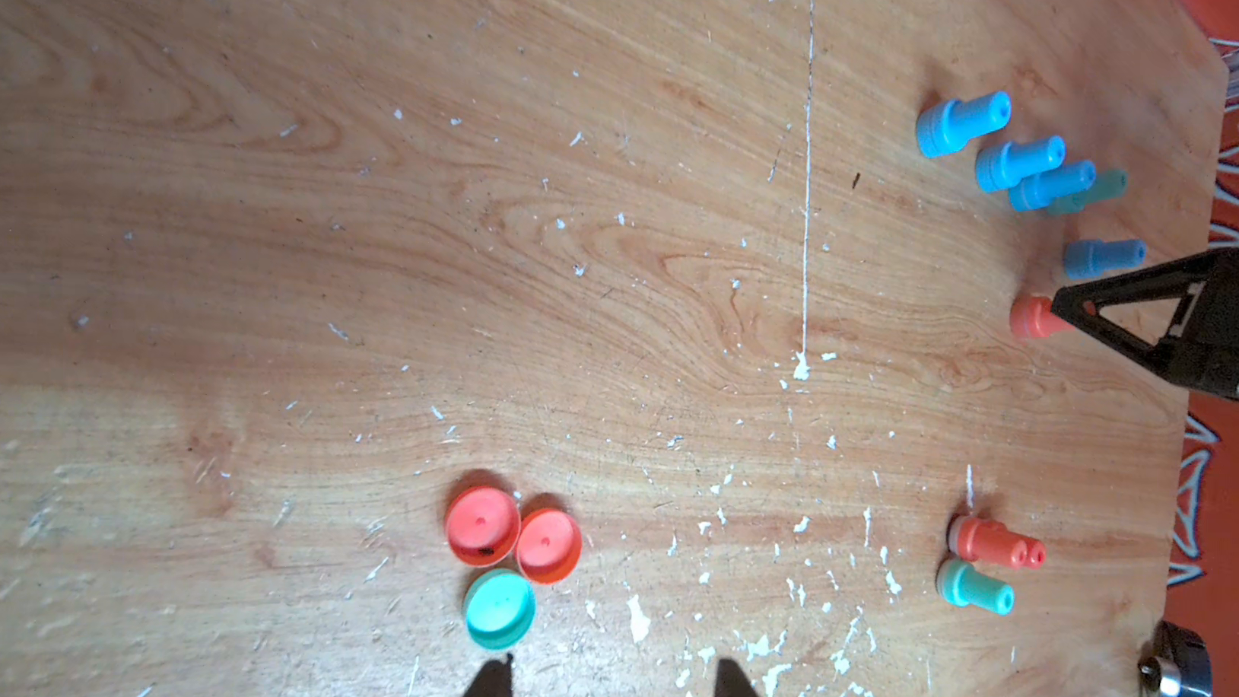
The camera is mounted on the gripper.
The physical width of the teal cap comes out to 2.7 cm.
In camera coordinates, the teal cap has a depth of 19.1 cm.
